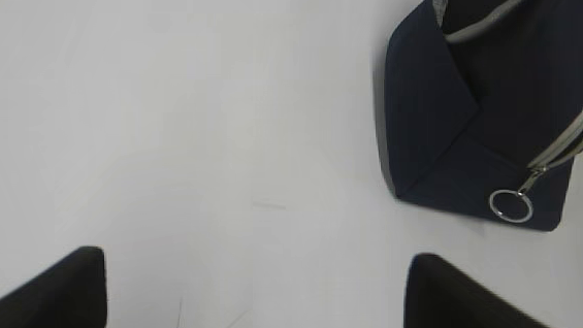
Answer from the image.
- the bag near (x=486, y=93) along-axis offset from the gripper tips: 22.7cm
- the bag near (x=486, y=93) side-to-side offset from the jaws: right by 14.7cm
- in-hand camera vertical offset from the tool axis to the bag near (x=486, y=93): up by 0.5cm
